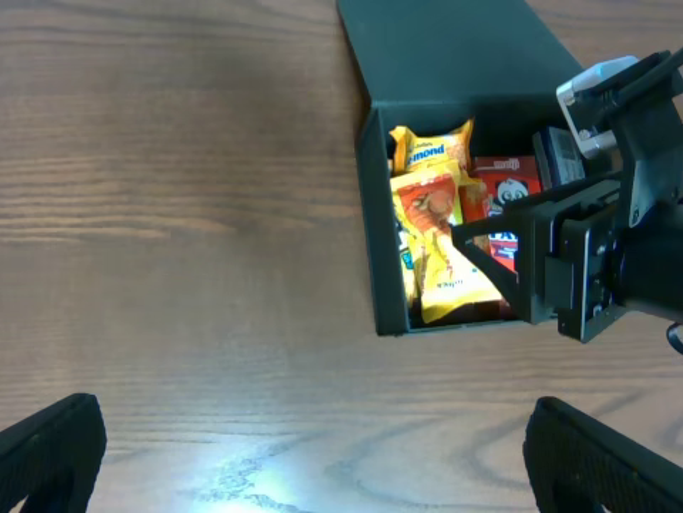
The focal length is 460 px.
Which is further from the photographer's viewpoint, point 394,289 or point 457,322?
point 457,322

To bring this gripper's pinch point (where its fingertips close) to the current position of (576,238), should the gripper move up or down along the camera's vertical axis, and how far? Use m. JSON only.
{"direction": "up", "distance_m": 0.042}

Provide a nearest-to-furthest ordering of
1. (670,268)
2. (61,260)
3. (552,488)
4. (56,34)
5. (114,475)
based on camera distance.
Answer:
(552,488)
(670,268)
(114,475)
(61,260)
(56,34)

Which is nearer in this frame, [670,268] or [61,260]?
[670,268]

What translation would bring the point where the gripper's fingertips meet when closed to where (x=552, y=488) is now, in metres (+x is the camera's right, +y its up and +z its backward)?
(0.046, -0.009, 0.007)

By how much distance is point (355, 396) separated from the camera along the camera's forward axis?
1.334 feet

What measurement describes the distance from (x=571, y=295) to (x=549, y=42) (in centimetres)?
32.1

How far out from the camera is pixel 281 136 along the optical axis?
0.440m

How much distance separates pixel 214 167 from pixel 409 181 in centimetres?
18.0

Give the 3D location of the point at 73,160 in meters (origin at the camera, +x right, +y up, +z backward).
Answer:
(-0.245, 0.088, -0.405)

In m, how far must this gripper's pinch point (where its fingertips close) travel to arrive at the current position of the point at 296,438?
0.323

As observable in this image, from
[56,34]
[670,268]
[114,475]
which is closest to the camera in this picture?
[670,268]

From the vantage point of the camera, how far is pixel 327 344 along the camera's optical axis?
16.20 inches

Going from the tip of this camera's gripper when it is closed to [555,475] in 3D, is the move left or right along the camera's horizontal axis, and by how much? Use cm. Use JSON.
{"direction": "right", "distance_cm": 4.7}

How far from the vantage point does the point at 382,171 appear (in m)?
0.381

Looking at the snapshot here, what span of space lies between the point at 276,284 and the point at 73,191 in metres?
0.202

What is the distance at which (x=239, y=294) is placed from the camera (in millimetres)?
407

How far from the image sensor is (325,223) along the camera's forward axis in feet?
1.414

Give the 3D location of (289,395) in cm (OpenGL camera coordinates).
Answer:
(-4.5, -12.0, -39.8)

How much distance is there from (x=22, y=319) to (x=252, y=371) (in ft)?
0.662

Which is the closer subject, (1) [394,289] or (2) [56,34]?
(1) [394,289]

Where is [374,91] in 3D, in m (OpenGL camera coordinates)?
(0.027, 0.135, -0.381)

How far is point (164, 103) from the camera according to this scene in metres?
0.428

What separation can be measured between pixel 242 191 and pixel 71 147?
0.162m

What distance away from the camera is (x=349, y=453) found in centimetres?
39.7

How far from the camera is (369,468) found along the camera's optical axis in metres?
0.398

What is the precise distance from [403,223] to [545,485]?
0.302 metres
